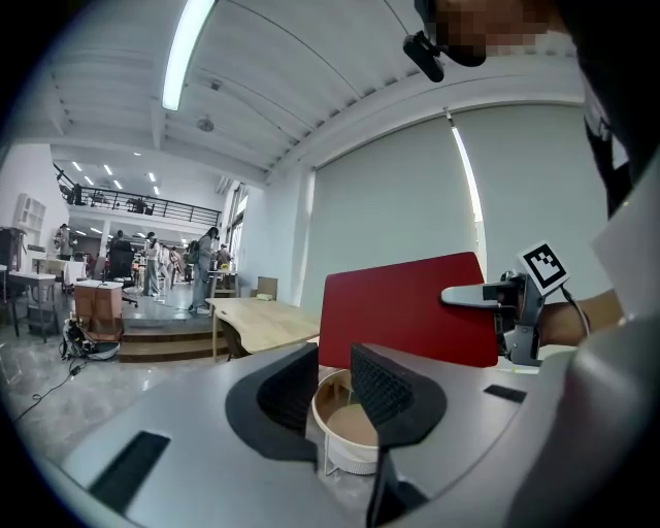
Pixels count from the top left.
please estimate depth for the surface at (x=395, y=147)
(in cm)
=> about 124 cm
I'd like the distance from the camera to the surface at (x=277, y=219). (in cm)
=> about 215 cm
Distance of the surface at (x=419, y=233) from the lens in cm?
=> about 110 cm
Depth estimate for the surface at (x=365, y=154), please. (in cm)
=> about 146 cm
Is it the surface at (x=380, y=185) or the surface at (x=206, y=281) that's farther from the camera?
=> the surface at (x=206, y=281)
